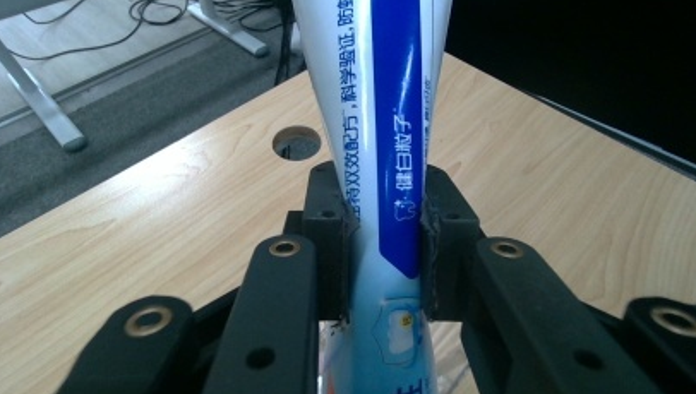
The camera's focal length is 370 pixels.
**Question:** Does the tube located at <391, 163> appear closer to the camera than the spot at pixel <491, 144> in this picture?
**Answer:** yes

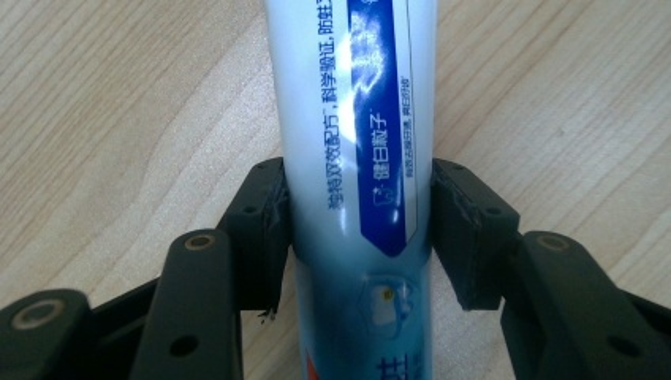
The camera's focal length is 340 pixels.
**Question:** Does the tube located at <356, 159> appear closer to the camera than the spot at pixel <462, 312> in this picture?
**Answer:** yes

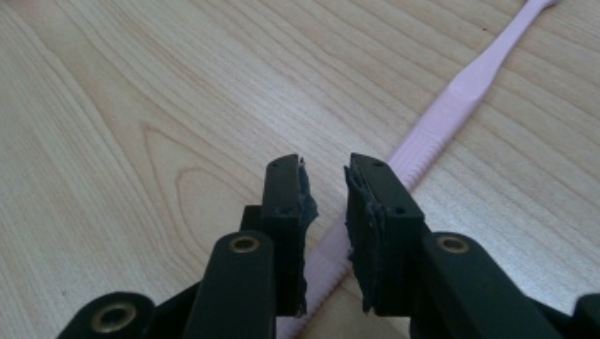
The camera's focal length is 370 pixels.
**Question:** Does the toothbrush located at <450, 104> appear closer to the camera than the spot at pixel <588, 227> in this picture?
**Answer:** no

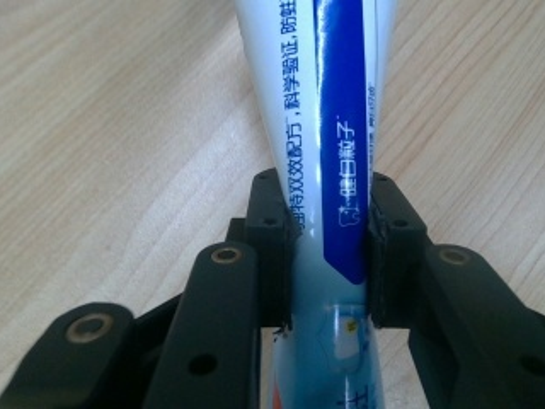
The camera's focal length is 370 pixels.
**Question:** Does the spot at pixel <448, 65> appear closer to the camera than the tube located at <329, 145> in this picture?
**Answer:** no

